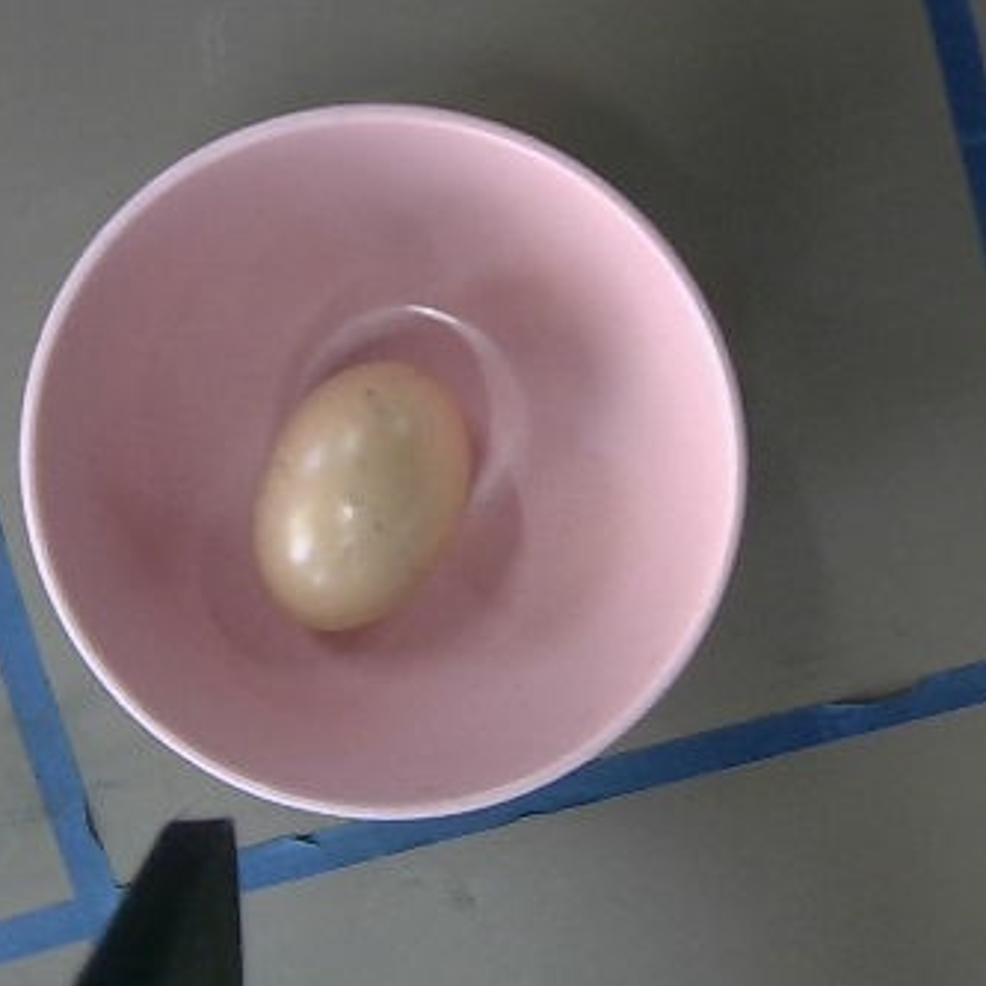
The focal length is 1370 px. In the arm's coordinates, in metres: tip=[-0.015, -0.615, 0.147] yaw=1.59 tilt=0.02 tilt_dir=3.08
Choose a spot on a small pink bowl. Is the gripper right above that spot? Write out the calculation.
Small pink bowl: at (593, 620)
Spot straight below the gripper: (600, 581)
Error right in the picture ≈ -0.002 m
Error up in the picture ≈ -0.008 m
Picture right, in the arm's axes = (cos(yaw), sin(yaw)) = (cos(1.59), sin(1.59)) = (-0.019, 1.000)
Picture up, in the arm's axes = (-sin(yaw), cos(yaw)) = (-1.000, -0.019)
Move = error right × picture right + error up × picture up = -0.002 × (-0.019, 1.000) + (-0.008) × (-1.000, -0.019) = (0.008, -0.002) m
New position = tip + move = (-0.015, -0.615) + (0.008, -0.002) = (-0.007, -0.617) m
Length of the move = √(0.008² + (-0.002)²) = 0.008 m
Lined up (within 0.02 m)? 0.008 < 0.02, so yes
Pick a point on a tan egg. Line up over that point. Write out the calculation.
Tan egg: at (362, 498)
Spot straight below the gripper: (600, 581)
Error right in the picture ≈ -0.049 m
Error up in the picture ≈ 0.019 m
Picture right, in the arm's axes = (cos(yaw), sin(yaw)) = (cos(1.59), sin(1.59)) = (-0.019, 1.000)
Picture up, in the arm's axes = (-sin(yaw), cos(yaw)) = (-1.000, -0.019)
Move = error right × picture right + error up × picture up = -0.049 × (-0.019, 1.000) + 0.019 × (-1.000, -0.019) = (-0.018, -0.049) m
New position = tip + move = (-0.015, -0.615) + (-0.018, -0.049) = (-0.033, -0.664) m
Length of the move = √((-0.018)² + (-0.049)²) = 0.052 m
Lined up before the move (within 0.02 m)? 0.052 ≥ 0.02, so no
